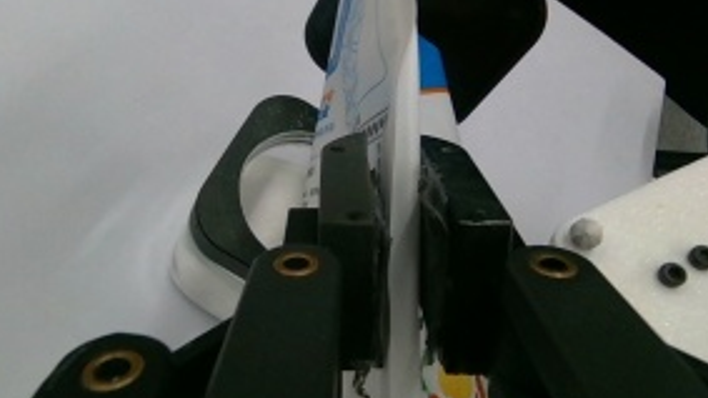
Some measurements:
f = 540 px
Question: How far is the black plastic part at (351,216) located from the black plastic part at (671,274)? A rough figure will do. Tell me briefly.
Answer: Just about 6 centimeters.

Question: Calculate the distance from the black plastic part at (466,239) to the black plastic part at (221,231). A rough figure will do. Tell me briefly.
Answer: That's roughly 11 centimeters.

